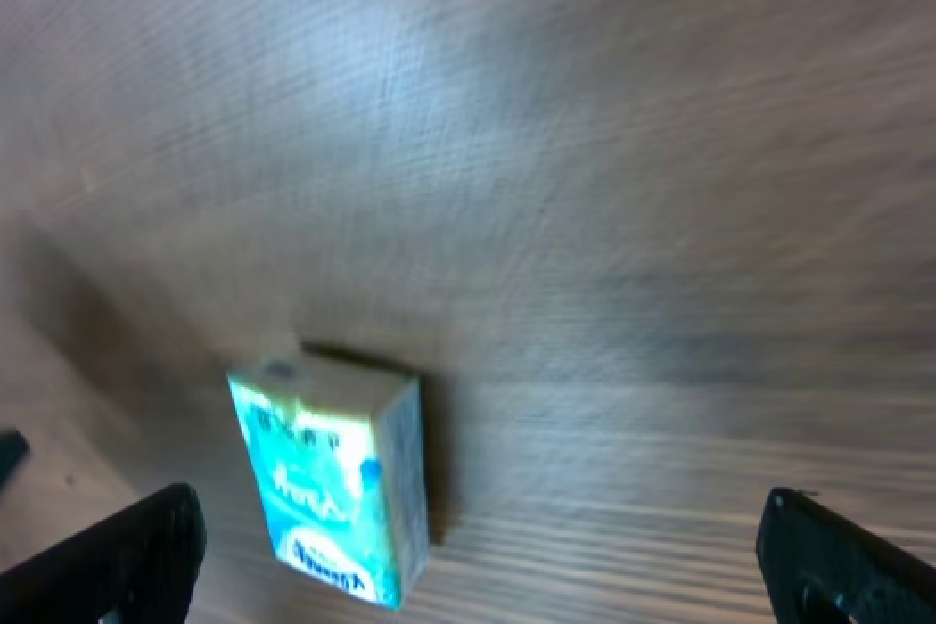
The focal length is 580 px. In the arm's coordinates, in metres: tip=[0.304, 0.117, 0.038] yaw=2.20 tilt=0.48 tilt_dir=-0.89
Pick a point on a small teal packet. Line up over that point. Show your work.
Small teal packet: pixel (327, 409)
Where the gripper would land: (582, 364)
Offset right in the picture ≈ -0.059 m
Offset up in the picture ≈ -0.016 m
Picture right, in the arm's axes = (cos(yaw), sin(yaw)) = (cos(2.20), sin(2.20)) = (-0.589, 0.808)
Picture up, in the arm's axes = (-sin(yaw), cos(yaw)) = (-0.808, -0.589)
Move = offset right · picture right + offset up · picture up = -0.059 · (-0.589, 0.808) + (-0.016) · (-0.808, -0.589) = (0.048, -0.038) m
Target = tip + move = (0.304, 0.117) + (0.048, -0.038) = (0.352, 0.079) m
Distance to move = √(0.048² + (-0.038)²) = 0.061 m
Lined up before moving (within 0.02 m)? 0.061 ≥ 0.02, so no
